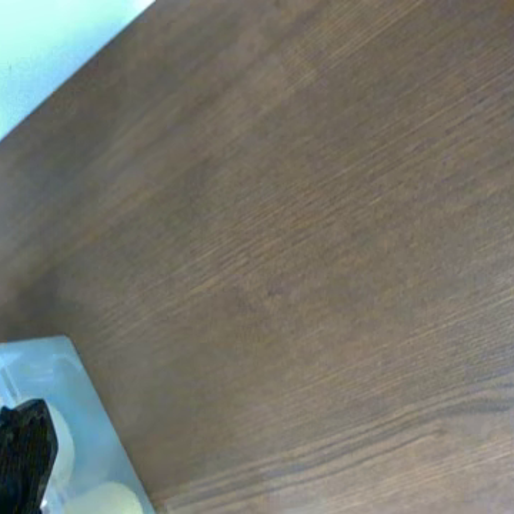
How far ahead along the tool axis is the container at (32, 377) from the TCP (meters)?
0.231
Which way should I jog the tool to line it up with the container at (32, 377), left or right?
left
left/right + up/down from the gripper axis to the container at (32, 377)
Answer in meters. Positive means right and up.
[-0.204, -0.179]
